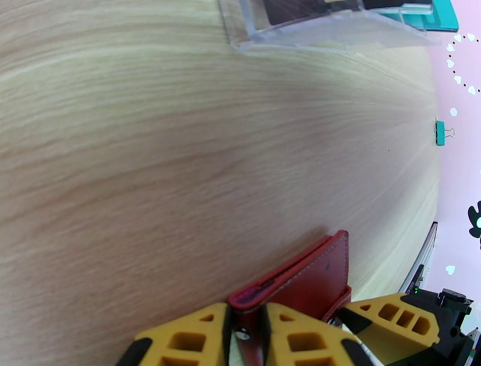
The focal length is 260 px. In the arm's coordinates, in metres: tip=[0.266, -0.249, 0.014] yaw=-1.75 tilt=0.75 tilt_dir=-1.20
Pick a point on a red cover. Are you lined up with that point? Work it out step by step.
Red cover: pixel (309, 283)
Going straight down, the gripper lands at: (248, 312)
Gap right in the image ≈ 0.034 m
Gap up in the image ≈ 0.002 m
Image right, in the arm's axes = (cos(yaw), sin(yaw)) = (cos(-1.75), sin(-1.75)) = (-0.178, -0.984)
Image up, in the arm's axes = (-sin(yaw), cos(yaw)) = (0.984, -0.178)
Move = gap right × image right + gap up × image up = 0.034 × (-0.178, -0.984) + 0.002 × (0.984, -0.178) = (-0.004, -0.034) m
New position = tip + move = (0.266, -0.249) + (-0.004, -0.034) = (0.262, -0.283) m
Distance to move = √((-0.004)² + (-0.034)²) = 0.034 m
Lined up (within 0.02 m)? 0.034 ≥ 0.02, so no
